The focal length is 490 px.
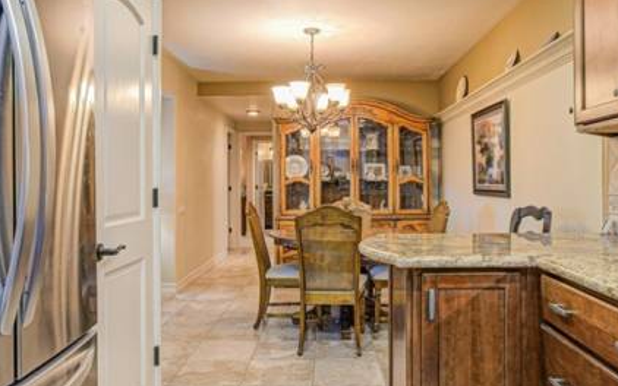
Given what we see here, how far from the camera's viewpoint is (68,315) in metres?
1.30

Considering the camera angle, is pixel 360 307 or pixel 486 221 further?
pixel 486 221

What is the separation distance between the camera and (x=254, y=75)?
5909 millimetres

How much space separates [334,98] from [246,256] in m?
4.45

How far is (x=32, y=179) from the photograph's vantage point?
107 cm

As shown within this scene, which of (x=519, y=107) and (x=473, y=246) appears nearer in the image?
(x=473, y=246)

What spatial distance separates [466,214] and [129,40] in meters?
3.74

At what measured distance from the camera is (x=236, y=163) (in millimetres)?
9076

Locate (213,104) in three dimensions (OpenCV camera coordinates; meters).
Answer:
(-1.30, -1.23, 6.82)

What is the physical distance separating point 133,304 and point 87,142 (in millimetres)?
1063

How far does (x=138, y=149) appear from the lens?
228cm

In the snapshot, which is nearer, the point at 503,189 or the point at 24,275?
the point at 24,275

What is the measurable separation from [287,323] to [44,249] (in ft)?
10.7

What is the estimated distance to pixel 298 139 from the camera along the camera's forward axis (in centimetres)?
594

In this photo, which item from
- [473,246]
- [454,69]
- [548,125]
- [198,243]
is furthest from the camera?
[198,243]

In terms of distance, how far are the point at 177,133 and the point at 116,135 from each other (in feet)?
11.1

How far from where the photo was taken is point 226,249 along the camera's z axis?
8.25 meters

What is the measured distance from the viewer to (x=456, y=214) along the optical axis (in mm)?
5281

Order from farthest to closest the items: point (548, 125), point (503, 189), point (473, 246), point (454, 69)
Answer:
1. point (454, 69)
2. point (503, 189)
3. point (548, 125)
4. point (473, 246)

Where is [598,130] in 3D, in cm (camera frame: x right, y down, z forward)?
(129, -28, 214)

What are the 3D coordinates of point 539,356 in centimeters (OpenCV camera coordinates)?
(81, 57, 173)

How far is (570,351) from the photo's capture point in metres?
1.53

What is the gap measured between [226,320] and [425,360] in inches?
111
